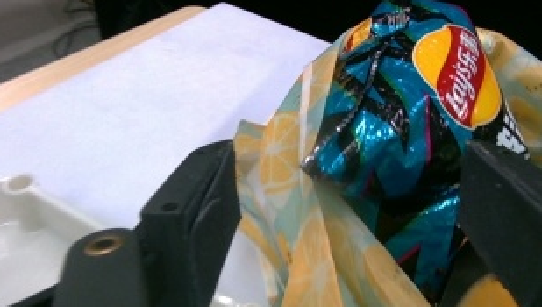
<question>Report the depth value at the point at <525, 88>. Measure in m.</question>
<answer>0.214 meters</answer>
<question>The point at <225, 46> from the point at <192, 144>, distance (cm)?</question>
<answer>17.5 centimeters</answer>
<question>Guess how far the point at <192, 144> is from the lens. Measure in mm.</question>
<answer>335 millimeters</answer>
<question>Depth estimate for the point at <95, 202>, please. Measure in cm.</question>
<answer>28.3 centimeters</answer>
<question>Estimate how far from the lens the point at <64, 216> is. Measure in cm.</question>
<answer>23.4 centimeters</answer>
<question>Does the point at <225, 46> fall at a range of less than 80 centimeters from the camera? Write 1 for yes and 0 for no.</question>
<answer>1</answer>
